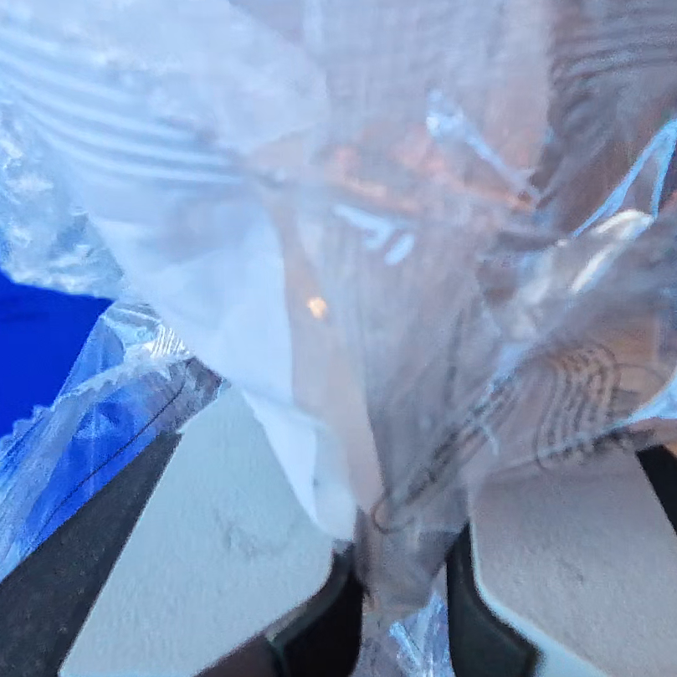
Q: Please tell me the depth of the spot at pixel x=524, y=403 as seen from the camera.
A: Roughly 7.2 centimetres.
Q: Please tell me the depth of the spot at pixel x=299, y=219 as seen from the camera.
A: Roughly 6.6 centimetres.
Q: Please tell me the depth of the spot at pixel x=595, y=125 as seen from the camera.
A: Roughly 6.8 centimetres.
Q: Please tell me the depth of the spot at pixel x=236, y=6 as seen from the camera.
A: Roughly 6.6 centimetres.
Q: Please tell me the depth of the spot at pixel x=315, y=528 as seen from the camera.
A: Roughly 8.0 centimetres.
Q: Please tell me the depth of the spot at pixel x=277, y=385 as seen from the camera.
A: Roughly 7.0 centimetres.
